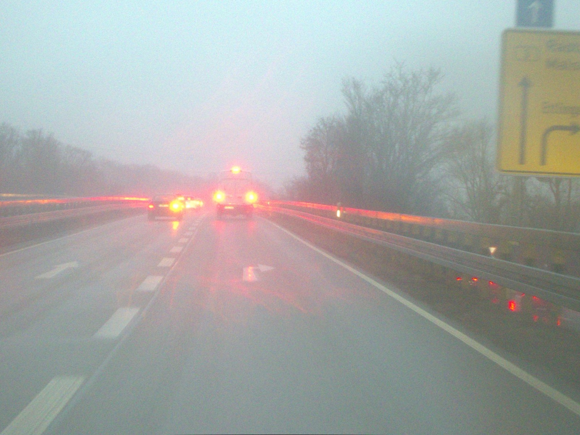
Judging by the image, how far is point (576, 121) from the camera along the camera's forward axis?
19035mm

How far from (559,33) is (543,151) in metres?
1.80

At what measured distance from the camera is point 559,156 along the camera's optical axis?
19.0 metres

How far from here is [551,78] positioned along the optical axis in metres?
19.0

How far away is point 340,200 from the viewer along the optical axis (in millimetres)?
37719

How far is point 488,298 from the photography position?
1875 cm

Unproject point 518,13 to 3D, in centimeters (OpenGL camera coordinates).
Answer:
(351, 312, -1915)

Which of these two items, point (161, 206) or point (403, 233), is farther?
point (161, 206)

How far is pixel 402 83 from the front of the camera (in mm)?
19236

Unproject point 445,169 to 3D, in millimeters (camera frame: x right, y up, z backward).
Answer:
(2405, 738, -19286)

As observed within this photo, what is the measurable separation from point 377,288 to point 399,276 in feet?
8.53

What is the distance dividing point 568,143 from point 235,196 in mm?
49064

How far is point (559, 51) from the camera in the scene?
19.0 metres

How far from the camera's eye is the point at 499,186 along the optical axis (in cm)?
1921

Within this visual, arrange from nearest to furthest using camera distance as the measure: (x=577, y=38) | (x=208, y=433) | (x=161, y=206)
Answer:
(x=208, y=433)
(x=577, y=38)
(x=161, y=206)

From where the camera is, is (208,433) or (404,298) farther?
(404,298)

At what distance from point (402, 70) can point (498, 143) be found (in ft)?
6.10

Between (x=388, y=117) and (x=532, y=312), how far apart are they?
4791 mm

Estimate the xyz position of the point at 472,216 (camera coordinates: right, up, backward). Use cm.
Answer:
(283, 2, -1926)

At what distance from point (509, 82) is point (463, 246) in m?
2.62

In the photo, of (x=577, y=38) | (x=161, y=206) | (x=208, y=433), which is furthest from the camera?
(x=161, y=206)

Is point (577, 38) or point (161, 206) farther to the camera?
point (161, 206)

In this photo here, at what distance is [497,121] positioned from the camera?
19175 mm
